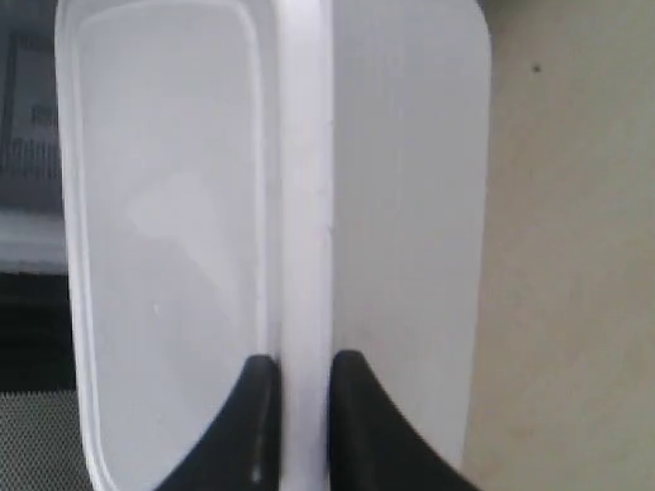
Find which of pixel (294, 451) and pixel (218, 124) lies farther from the camera.
Answer: pixel (218, 124)
What's the range from the camera to pixel (316, 344) in cm?
Answer: 10.9
Guess how far pixel (588, 299) is from the lens. (Unit: cm)
Answer: 19.3
What is the depth value of pixel (617, 416) in cm?
Answer: 18.2
How far away does pixel (422, 113) sit from the point where this was shot in cm?
Answer: 14.9
